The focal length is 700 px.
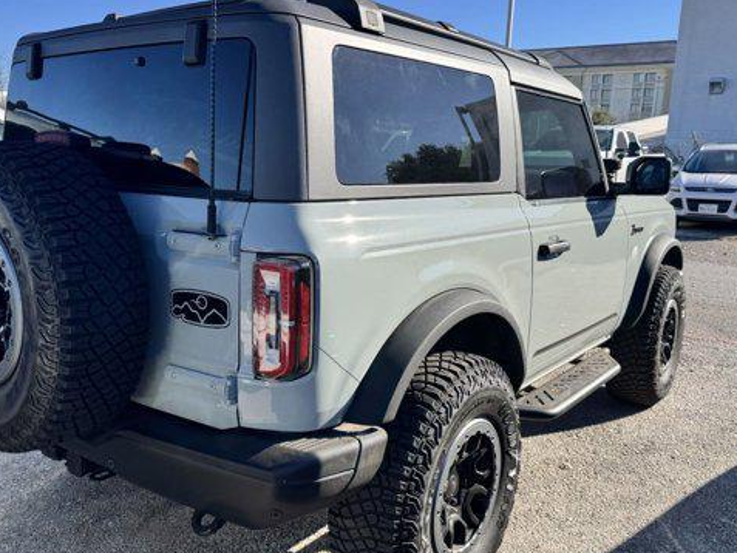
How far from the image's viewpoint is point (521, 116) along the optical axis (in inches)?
124

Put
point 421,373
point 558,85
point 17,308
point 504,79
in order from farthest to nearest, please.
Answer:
point 558,85 > point 504,79 > point 421,373 > point 17,308

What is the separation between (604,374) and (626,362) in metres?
0.74

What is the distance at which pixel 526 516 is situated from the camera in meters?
3.24

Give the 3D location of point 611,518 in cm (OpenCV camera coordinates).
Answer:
(111, 111, 325)

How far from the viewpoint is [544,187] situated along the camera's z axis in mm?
3230

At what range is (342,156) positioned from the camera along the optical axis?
2149mm

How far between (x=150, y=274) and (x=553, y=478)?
2.44 metres

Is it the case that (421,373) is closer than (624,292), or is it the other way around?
(421,373)

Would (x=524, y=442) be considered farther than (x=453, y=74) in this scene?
Yes

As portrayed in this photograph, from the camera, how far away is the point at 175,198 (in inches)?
84.7

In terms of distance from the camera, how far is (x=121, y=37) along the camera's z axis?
2.43m

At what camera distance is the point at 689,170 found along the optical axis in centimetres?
1501

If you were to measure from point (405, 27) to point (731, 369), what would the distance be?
14.2 feet

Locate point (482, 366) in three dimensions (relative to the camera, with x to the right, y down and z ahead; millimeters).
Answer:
(409, 325, 2529)

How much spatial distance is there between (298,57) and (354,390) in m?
0.99

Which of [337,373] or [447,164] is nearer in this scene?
[337,373]

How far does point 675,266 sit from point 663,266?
1.19 feet

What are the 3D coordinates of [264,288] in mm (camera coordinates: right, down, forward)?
(-287, 32, 1930)

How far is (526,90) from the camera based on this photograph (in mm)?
3231

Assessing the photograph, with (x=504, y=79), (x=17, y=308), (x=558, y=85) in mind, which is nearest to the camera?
(x=17, y=308)

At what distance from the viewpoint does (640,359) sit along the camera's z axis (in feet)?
14.4

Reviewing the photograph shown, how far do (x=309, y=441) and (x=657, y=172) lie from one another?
9.26 ft
